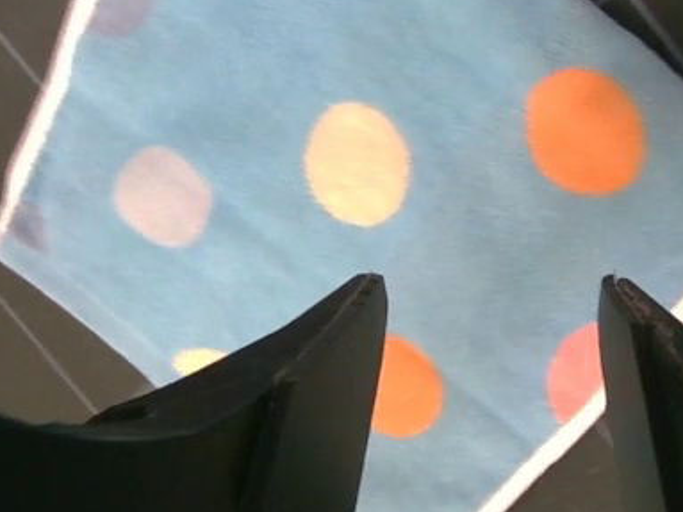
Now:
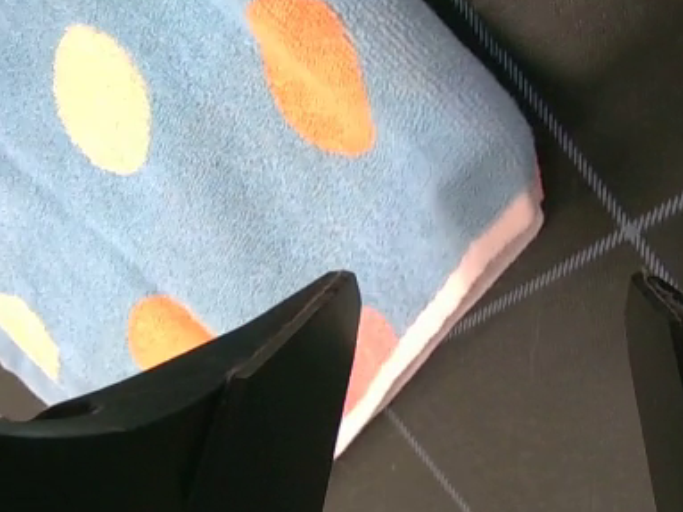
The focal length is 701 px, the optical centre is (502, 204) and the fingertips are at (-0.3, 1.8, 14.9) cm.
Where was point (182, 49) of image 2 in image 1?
[447, 118]
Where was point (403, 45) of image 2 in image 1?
[680, 106]
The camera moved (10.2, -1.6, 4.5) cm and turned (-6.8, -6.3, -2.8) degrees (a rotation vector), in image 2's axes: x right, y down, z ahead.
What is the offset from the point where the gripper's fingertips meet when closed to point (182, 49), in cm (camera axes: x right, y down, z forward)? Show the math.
Match in image 1: (447, 118)
Lens distortion: small
Corrected for the turn = (447, 118) rotated by (6.8, 6.3, 2.8) degrees = (530, 31)
Parallax in x = 530 - 182 = 348 px
Pixels from centre = 530 - 502 = 28 px
Depth = (focal length · move right - pixels from centre · move ahead) / parallax = (701 · 10.2 - 28 · 4.5) / 348 = (7150.2 - 126) / 348 = 7024.2 / 348 = 20.2 cm
Right of the camera = (x - centre x) · depth / focal length = (182 - 502) · 20.2 / 701 = -9.2 cm
Down from the camera = (y - centre y) · depth / focal length = (49 - 204) · 20.2 / 701 = -4.5 cm
Offset = (right, down, depth) - fingertips = (-9.2, -4.5, 20.2) - (-0.3, 1.8, 14.9) = (-8.9, -6.3, 5.3) cm
Would the fingertips close on that exact spot? no
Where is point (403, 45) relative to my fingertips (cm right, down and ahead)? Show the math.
Match in image 1: (680, 106)
Lens distortion: small
Corrected for the turn = (680, 106) rotated by (6.8, 6.3, 2.8) degrees = (777, 26)
Parallax in x = 777 - 403 = 374 px
Pixels from centre = 777 - 502 = 275 px
Depth = (focal length · move right - pixels from centre · move ahead) / parallax = (701 · 10.2 - 275 · 4.5) / 374 = (7150.2 - 1237.5) / 374 = 5912.7 / 374 = 15.8 cm
Right of the camera = (x - centre x) · depth / focal length = (403 - 502) · 15.8 / 701 = -2.2 cm
Down from the camera = (y - centre y) · depth / focal length = (45 - 204) · 15.8 / 701 = -3.6 cm
Offset = (right, down, depth) - fingertips = (-2.2, -3.6, 15.8) - (-0.3, 1.8, 14.9) = (-1.9, -5.4, 0.9) cm
Would the fingertips close on that exact spot? no
